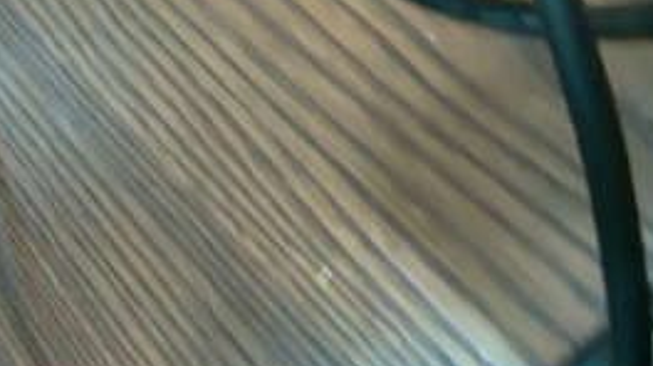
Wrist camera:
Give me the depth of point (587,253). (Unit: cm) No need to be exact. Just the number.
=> 11
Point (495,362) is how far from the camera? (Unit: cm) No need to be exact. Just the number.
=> 12
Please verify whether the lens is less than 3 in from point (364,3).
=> Nope.
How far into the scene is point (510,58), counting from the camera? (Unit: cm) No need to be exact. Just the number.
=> 12
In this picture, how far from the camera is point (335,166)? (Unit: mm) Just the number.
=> 137
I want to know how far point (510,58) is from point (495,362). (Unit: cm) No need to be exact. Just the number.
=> 4
